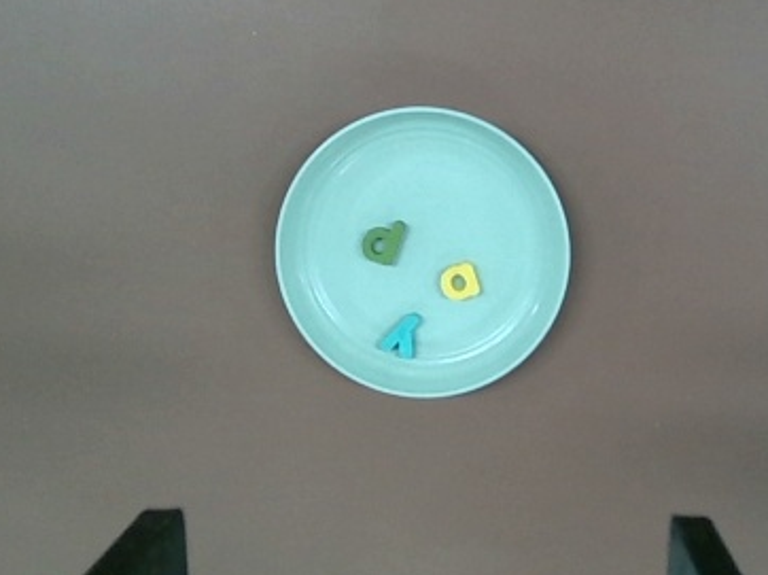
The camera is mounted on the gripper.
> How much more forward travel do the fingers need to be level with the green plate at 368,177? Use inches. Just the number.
16
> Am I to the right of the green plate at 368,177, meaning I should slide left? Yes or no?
yes
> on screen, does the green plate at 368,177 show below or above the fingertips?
above
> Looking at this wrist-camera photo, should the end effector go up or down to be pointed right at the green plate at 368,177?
up
